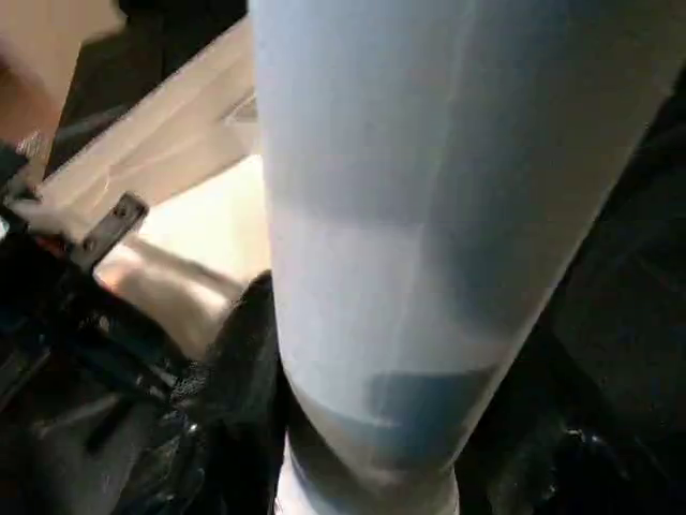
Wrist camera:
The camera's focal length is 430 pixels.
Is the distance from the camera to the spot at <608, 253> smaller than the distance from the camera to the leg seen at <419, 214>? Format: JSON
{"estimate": false}

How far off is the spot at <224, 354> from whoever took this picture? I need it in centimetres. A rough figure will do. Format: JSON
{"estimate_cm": 7}

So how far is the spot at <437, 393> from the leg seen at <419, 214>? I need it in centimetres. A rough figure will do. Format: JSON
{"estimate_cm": 3}

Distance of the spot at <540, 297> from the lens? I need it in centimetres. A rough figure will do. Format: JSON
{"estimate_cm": 6}

